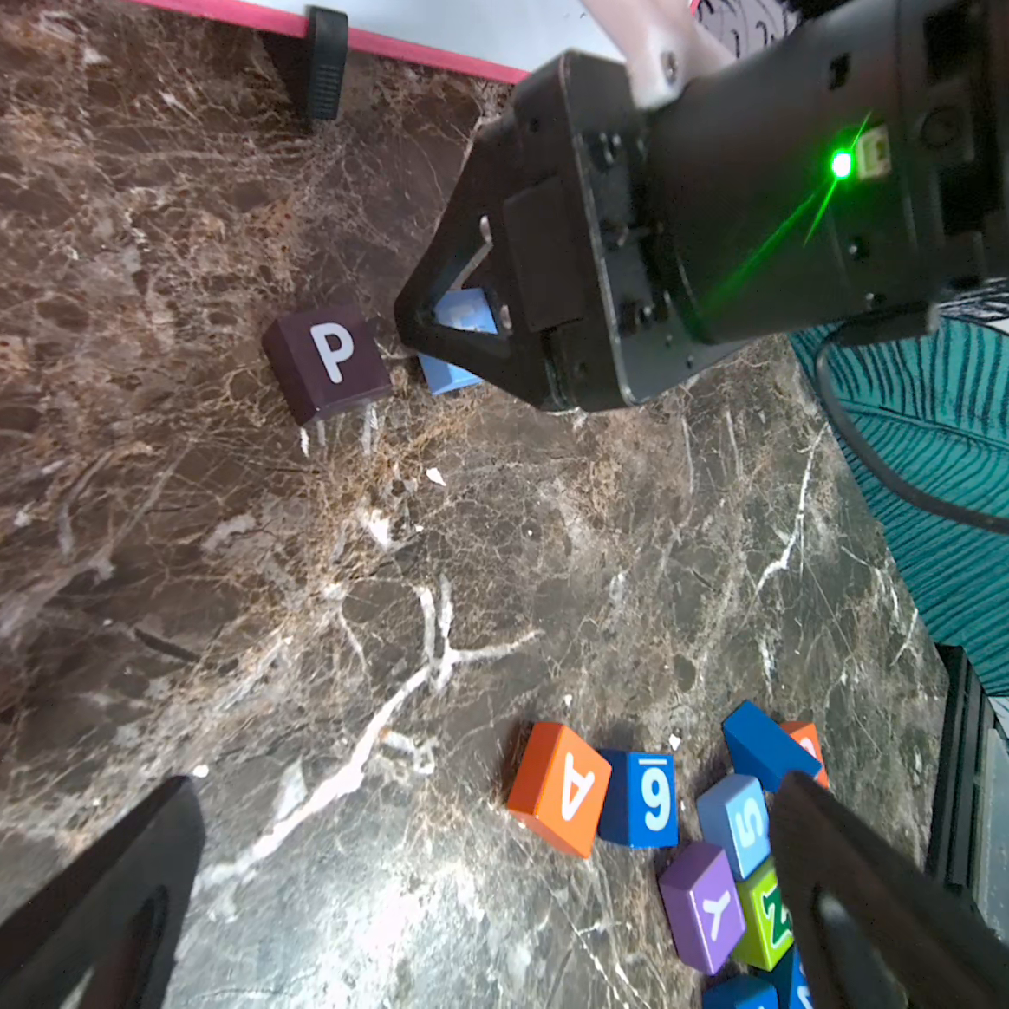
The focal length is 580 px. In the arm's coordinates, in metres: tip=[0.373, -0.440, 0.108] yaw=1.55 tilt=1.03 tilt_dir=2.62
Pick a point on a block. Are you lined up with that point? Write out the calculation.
Block: pixel (558, 794)
Spot straight below the gripper: (287, 773)
Error right in the picture ≈ 0.087 m
Error up in the picture ≈ -0.009 m
Picture right, in the arm's axes = (cos(yaw), sin(yaw)) = (cos(1.55), sin(1.55)) = (0.021, 1.000)
Picture up, in the arm's axes = (-sin(yaw), cos(yaw)) = (-1.000, 0.021)
Move = error right × picture right + error up × picture up = 0.087 × (0.021, 1.000) + (-0.009) × (-1.000, 0.021) = (0.011, 0.087) m
Goal = tip + move = (0.373, -0.440) + (0.011, 0.087) = (0.384, -0.353) m
Length of the move = √(0.011² + 0.087²) = 0.088 m
Lined up (within 0.02 m)? 0.088 ≥ 0.02, so no
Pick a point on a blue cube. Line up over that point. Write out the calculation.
Blue cube: pixel (766, 754)
Spot straight below the gripper: (287, 773)
Error right in the picture ≈ 0.223 m
Error up in the picture ≈ -0.001 m
Picture right, in the arm's axes = (cos(yaw), sin(yaw)) = (cos(1.55), sin(1.55)) = (0.021, 1.000)
Picture up, in the arm's axes = (-sin(yaw), cos(yaw)) = (-1.000, 0.021)
Move = error right × picture right + error up × picture up = 0.223 × (0.021, 1.000) + (-0.001) × (-1.000, 0.021) = (0.006, 0.223) m
Goal = tip + move = (0.373, -0.440) + (0.006, 0.223) = (0.379, -0.217) m
Length of the move = √(0.006² + 0.223²) = 0.223 m
Lined up before the move (within 0.02 m)? 0.223 ≥ 0.02, so no
